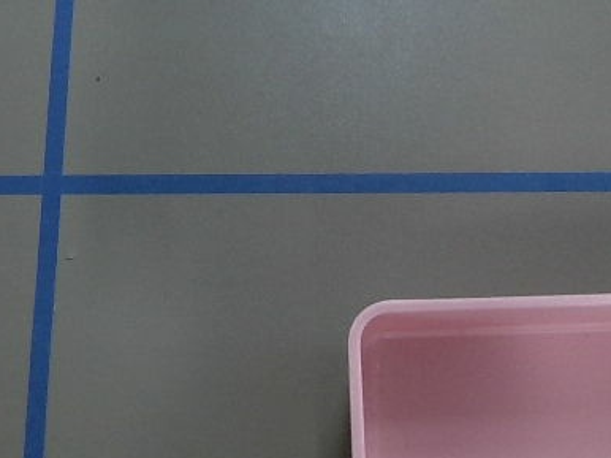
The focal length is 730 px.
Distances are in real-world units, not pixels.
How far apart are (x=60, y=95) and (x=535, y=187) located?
0.258m

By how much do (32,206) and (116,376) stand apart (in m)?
0.101

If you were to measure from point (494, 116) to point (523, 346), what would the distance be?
0.121 m

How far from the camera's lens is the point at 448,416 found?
0.360 metres

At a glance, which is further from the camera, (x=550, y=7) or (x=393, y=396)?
(x=550, y=7)

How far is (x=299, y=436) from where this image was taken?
1.190 ft

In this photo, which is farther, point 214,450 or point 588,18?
point 588,18

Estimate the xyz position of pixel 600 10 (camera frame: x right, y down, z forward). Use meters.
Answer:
(0.160, -0.119, 0.400)

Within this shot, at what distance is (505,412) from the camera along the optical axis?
0.359 m

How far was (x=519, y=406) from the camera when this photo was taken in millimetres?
360

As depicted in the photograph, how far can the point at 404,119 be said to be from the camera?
0.390m

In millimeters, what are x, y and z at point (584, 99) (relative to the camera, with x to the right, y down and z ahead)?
(148, -69, 391)

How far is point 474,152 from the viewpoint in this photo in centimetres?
38.6

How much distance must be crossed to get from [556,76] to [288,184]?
15.4 centimetres

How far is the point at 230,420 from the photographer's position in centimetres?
36.5

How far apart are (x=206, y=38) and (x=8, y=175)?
0.425ft

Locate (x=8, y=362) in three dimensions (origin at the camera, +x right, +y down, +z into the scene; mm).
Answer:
(-152, 68, 371)

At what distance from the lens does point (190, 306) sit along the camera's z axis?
0.375m

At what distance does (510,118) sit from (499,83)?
0.066 feet

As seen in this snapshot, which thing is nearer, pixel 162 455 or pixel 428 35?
pixel 162 455

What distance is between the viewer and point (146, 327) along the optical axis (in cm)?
37.3
